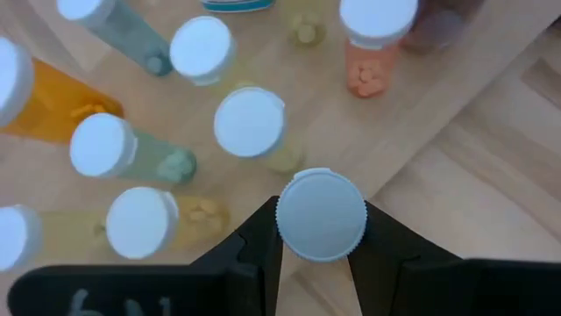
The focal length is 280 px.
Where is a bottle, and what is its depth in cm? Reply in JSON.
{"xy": [47, 101], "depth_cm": 13.9}
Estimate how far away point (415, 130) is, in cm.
15.0
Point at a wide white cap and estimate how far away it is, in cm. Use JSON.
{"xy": [322, 205], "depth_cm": 8.3}
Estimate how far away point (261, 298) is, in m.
0.073
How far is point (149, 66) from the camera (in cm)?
17.9
